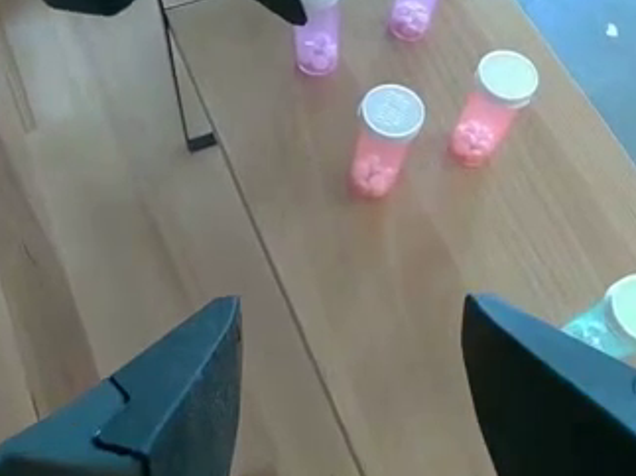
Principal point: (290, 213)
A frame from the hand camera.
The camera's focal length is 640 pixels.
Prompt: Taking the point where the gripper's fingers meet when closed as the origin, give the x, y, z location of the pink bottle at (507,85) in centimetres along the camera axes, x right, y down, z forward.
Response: (7.9, -7.4, 16.8)

